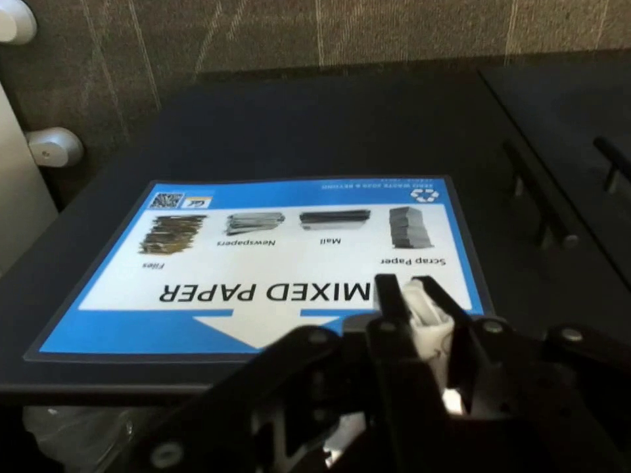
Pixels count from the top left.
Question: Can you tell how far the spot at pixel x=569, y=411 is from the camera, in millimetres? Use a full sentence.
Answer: The distance between the lens and the spot at pixel x=569, y=411 is 85 millimetres.

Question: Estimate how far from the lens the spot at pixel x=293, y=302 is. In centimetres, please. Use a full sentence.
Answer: The camera is separated from the spot at pixel x=293, y=302 by 32.3 centimetres.

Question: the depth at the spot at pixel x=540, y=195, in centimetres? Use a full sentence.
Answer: In this image, the depth of the spot at pixel x=540, y=195 is roughly 35.8 centimetres.

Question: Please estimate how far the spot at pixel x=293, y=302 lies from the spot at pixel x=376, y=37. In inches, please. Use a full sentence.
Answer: The estimated distance from the spot at pixel x=376, y=37 to the spot at pixel x=293, y=302 is 23.3 inches.

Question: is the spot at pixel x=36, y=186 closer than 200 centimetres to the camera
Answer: Yes

